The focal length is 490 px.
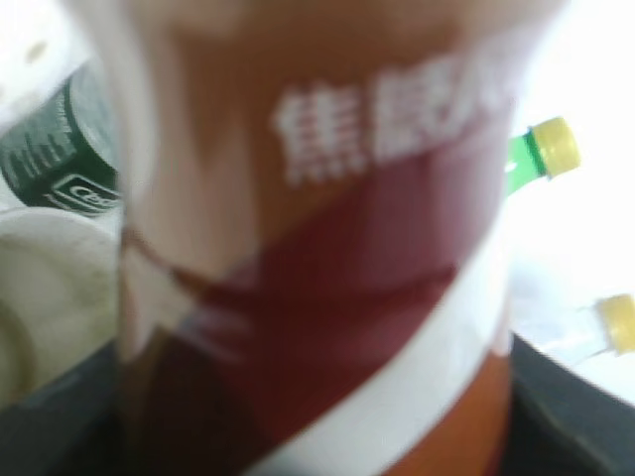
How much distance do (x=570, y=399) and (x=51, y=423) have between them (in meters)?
0.073

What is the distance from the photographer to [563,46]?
342mm

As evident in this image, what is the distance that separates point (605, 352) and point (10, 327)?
27.9 cm

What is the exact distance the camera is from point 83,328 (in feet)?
0.614

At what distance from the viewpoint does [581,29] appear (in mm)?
338

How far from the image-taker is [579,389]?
0.074 m

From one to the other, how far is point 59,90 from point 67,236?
6.0 cm

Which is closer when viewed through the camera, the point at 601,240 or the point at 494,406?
the point at 494,406

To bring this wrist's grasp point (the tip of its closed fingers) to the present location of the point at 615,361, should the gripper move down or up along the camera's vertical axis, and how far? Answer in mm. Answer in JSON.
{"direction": "down", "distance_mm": 67}

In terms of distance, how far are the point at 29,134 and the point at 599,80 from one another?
34.0cm

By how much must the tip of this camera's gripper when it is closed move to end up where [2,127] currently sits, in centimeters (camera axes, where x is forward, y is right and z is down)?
(10.3, -14.3, -6.8)

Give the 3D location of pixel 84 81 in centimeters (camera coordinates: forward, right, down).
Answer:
(17.9, -8.5, -5.0)

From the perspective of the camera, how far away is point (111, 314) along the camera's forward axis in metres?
0.187

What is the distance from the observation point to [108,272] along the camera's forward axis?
0.178 meters

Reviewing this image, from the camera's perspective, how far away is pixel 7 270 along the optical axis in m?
0.171

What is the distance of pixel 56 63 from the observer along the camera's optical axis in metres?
0.262

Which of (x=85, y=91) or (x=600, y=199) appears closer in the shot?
(x=85, y=91)

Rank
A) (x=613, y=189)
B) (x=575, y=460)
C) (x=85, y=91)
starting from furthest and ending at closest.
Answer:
(x=613, y=189), (x=85, y=91), (x=575, y=460)

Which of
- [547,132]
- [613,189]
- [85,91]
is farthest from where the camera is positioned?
[613,189]

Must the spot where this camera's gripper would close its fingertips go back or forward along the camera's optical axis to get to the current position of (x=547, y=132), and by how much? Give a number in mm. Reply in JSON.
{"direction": "forward", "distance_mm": 135}

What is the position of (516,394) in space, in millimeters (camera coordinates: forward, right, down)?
(72, 29, 26)

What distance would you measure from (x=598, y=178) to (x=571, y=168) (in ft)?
0.309

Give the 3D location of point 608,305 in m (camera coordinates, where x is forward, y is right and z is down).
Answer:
(0.260, 0.153, 0.046)

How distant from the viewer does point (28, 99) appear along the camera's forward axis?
0.803ft

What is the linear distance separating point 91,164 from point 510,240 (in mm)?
284

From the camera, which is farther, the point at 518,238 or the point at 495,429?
the point at 518,238

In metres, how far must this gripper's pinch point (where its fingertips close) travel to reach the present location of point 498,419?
0.058
